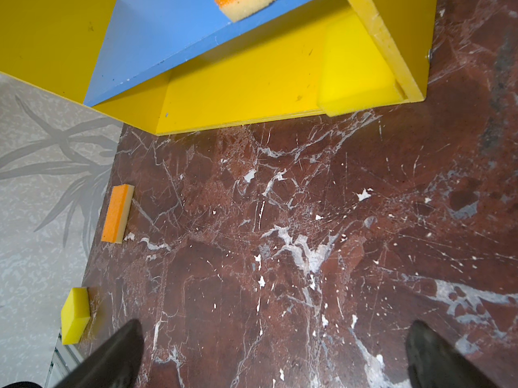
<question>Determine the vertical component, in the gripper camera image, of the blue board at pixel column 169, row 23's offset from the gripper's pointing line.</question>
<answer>It's 93 millimeters up.</answer>
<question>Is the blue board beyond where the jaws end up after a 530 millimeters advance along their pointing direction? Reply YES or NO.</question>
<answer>NO</answer>
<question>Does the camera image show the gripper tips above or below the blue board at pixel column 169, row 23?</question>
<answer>In the camera image, the gripper tips are below the blue board at pixel column 169, row 23.</answer>
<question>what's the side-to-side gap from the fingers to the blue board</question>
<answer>Just about 100 millimeters left.</answer>
